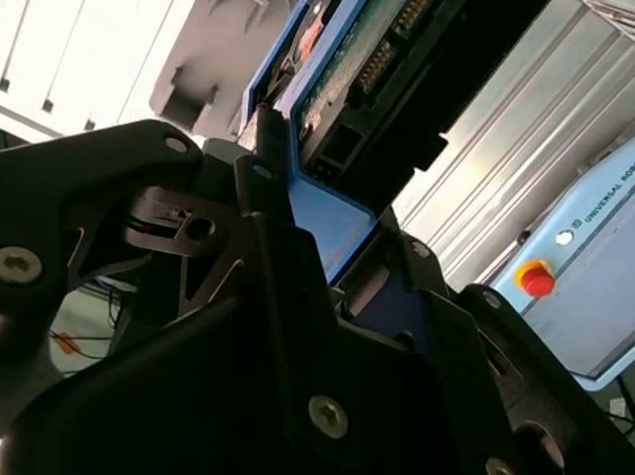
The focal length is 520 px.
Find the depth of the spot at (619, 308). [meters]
0.596 m.

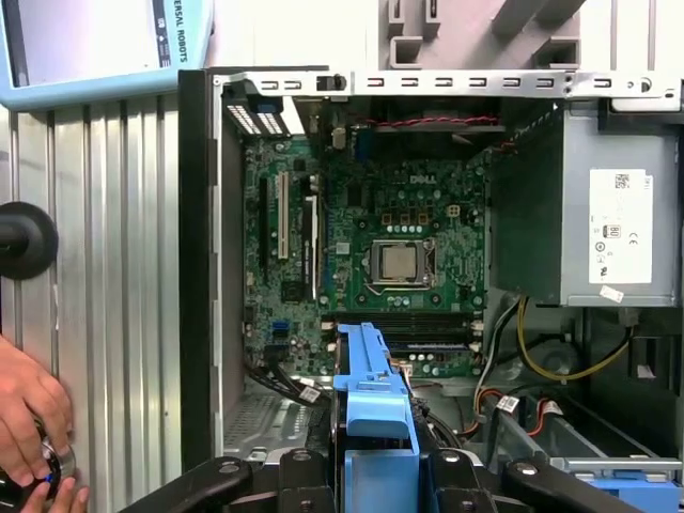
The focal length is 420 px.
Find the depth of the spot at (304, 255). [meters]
0.361 m.

